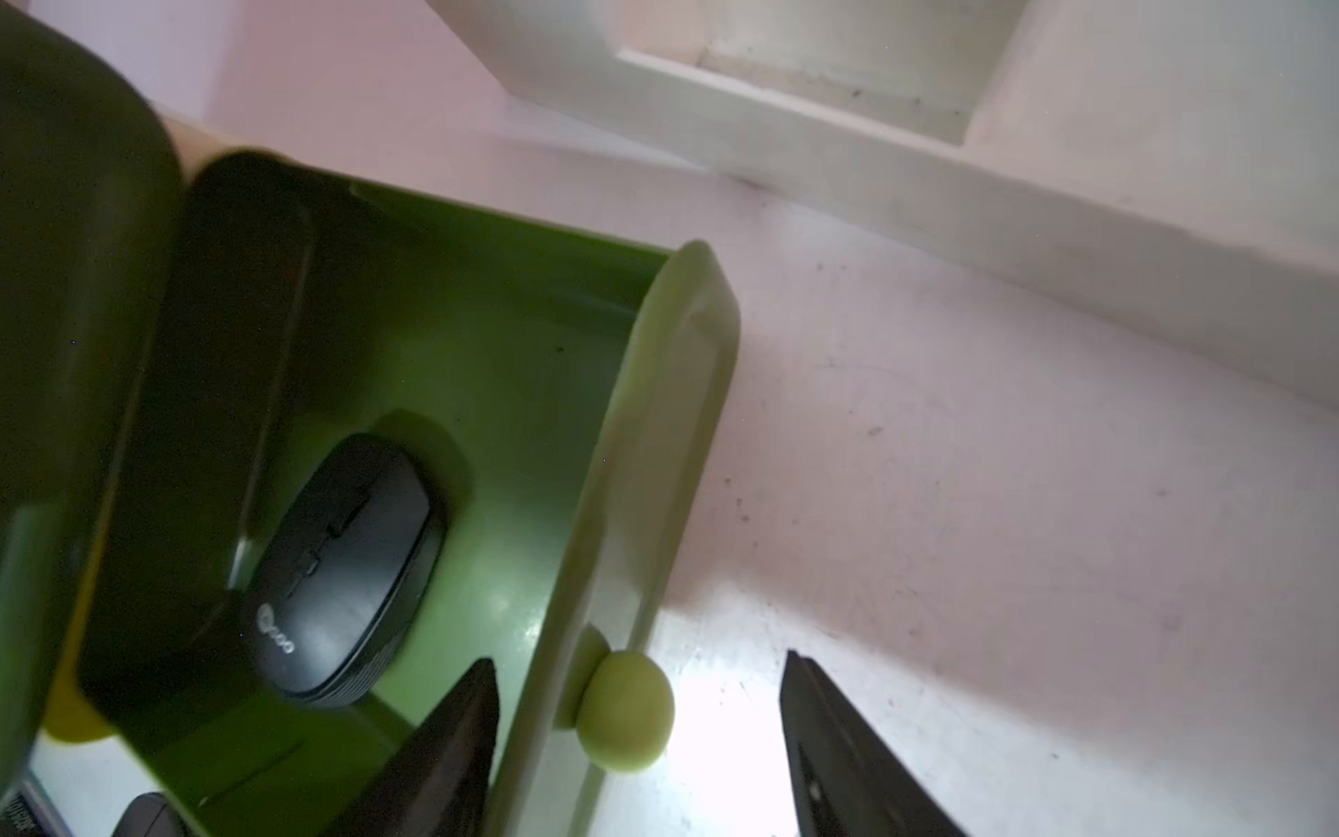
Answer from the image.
Q: check: width of the black mouse at (x=337, y=588) < 20 cm? (Y/N)
A: Y.
